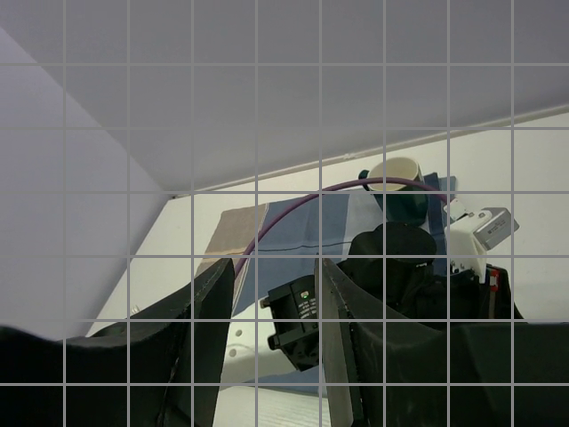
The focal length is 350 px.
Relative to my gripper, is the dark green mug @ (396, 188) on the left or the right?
right
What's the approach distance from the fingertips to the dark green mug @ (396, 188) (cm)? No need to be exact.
29
